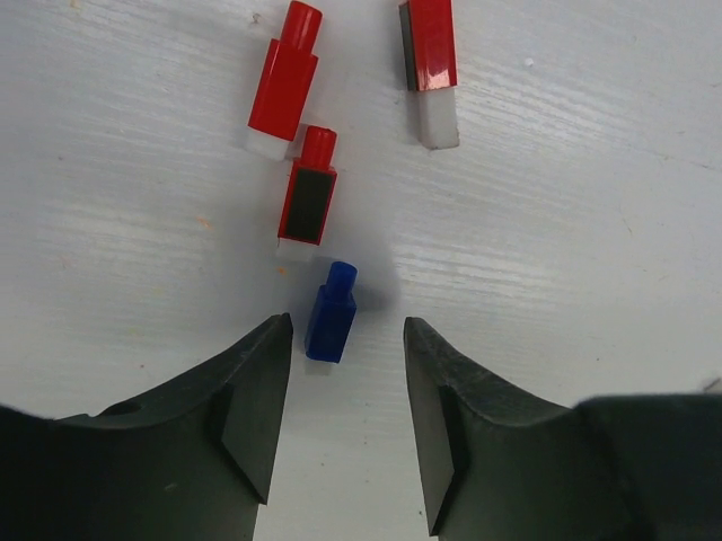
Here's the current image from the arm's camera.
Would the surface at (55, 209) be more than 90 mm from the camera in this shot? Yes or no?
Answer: Yes.
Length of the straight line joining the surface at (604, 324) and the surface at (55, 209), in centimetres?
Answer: Approximately 19.9 cm.
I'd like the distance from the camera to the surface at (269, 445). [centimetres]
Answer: Roughly 11.9 cm.
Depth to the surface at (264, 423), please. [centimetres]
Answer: 11.3 cm.
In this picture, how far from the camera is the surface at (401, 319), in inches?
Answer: Close to 6.4 in.
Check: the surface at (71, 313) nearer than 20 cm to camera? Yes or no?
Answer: Yes.
